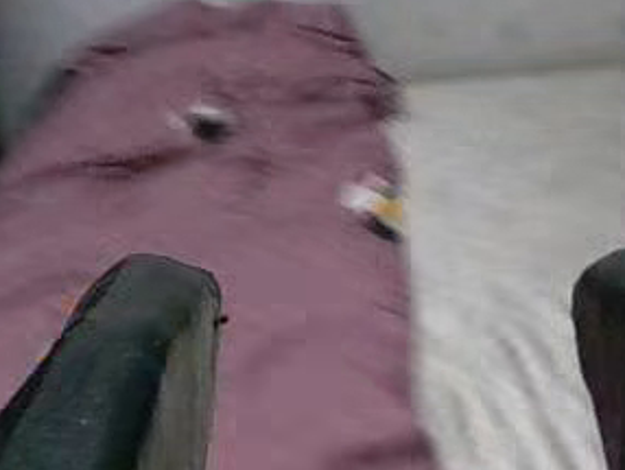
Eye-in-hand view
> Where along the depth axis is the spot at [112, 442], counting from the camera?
It's roughly 65 millimeters from the lens.
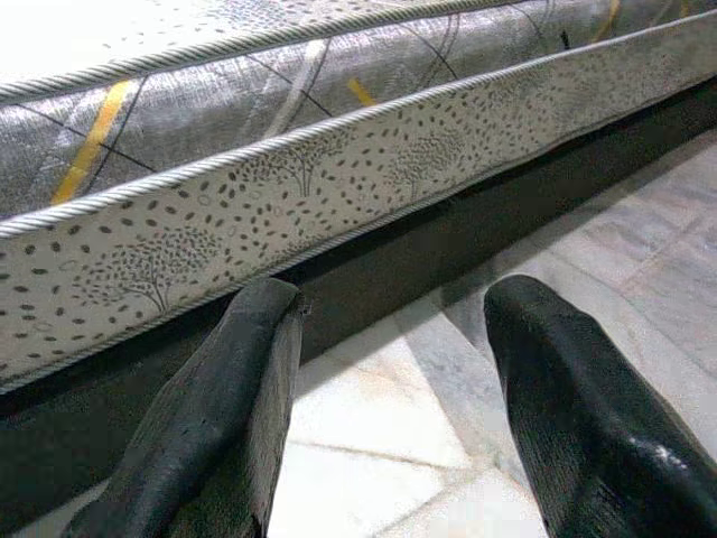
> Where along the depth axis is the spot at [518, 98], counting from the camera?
It's roughly 508 millimeters from the lens.
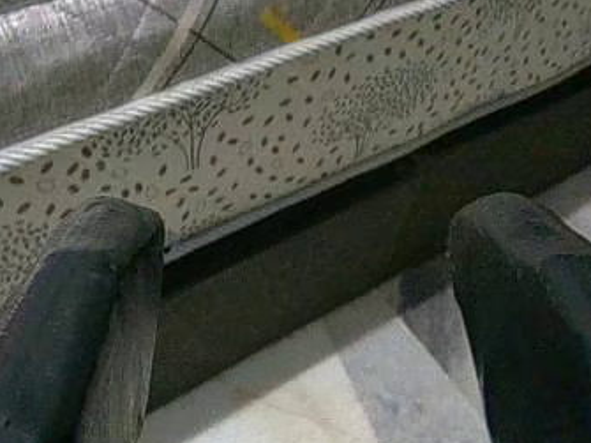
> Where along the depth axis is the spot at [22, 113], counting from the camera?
It's roughly 333 millimeters from the lens.
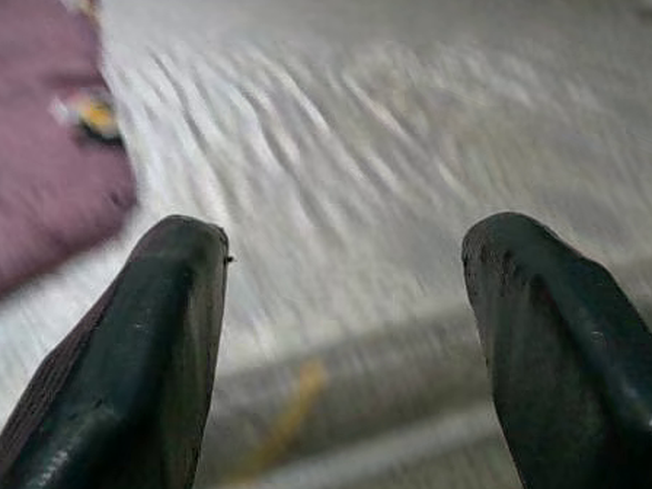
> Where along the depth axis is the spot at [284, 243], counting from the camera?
It's roughly 458 millimeters from the lens.
